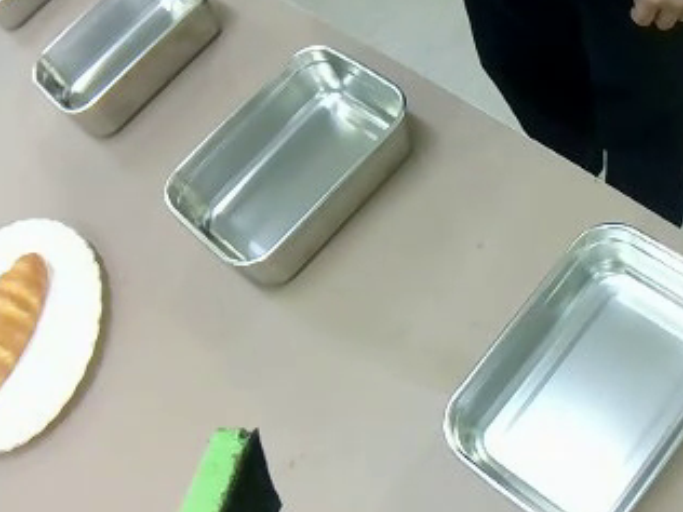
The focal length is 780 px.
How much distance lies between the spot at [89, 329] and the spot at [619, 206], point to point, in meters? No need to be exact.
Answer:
0.43 m
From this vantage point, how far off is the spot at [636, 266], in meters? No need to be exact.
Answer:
0.48 m
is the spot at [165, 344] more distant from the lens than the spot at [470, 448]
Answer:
yes
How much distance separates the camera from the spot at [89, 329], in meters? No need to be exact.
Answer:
0.62 m
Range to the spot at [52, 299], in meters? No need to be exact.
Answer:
0.65 m
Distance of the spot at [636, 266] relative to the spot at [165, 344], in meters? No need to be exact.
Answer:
0.36 m
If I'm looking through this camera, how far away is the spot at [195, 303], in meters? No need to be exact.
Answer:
0.61 m
